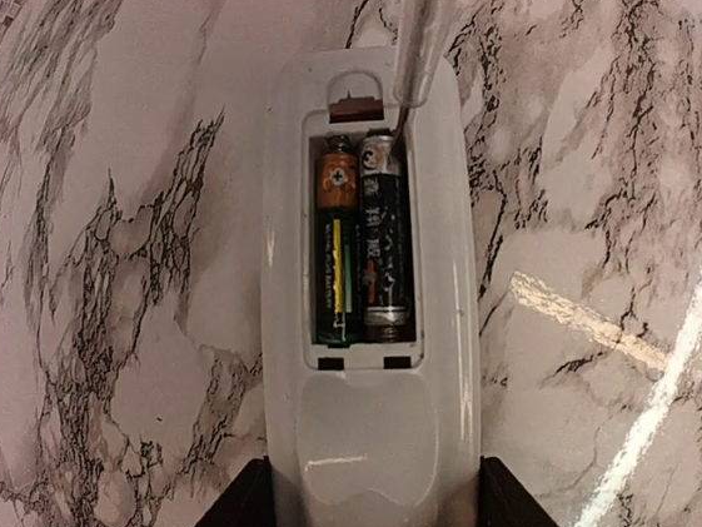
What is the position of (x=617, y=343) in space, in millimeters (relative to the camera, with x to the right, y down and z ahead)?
(72, 22, 97)

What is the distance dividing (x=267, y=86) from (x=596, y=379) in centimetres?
13.6

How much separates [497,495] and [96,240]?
165 millimetres

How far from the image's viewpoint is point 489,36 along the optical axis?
0.112 metres

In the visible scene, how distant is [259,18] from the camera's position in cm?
13.6

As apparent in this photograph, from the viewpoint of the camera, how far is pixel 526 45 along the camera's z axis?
0.356ft

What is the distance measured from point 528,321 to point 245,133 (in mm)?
105

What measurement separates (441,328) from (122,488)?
6.08 inches

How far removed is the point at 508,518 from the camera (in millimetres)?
66

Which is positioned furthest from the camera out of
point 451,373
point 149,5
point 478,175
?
point 149,5

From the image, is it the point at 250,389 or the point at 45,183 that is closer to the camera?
the point at 250,389

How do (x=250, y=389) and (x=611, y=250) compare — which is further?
(x=250, y=389)

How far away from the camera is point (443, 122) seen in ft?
0.287

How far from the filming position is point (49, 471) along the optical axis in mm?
161

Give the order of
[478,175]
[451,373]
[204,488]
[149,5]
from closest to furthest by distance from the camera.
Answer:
[451,373], [478,175], [204,488], [149,5]

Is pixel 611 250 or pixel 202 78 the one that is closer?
pixel 611 250

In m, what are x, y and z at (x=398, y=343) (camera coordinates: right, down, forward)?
(0.009, 0.016, 0.083)

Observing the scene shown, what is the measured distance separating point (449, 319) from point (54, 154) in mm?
196

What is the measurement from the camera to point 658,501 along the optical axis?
0.088 m

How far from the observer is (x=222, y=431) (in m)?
0.130

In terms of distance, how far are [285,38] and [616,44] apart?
109mm

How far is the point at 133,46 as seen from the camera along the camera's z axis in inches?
6.14

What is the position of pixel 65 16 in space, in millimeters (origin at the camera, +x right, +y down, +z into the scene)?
(-169, -143, 180)
